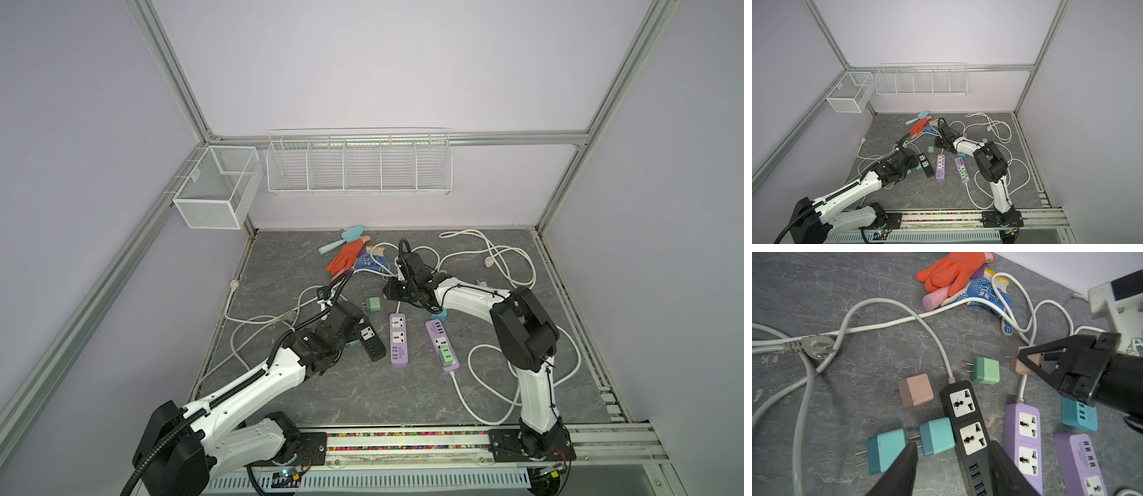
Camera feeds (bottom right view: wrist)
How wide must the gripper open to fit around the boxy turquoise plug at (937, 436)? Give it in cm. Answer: Looks like 4.5 cm.
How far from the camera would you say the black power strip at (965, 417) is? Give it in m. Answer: Its depth is about 0.207 m.
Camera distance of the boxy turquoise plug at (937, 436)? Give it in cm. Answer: 19.3 cm.
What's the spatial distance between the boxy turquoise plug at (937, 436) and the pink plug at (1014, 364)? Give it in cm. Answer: Straight line: 17.1 cm.
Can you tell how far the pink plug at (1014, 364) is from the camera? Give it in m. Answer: That's 0.242 m.
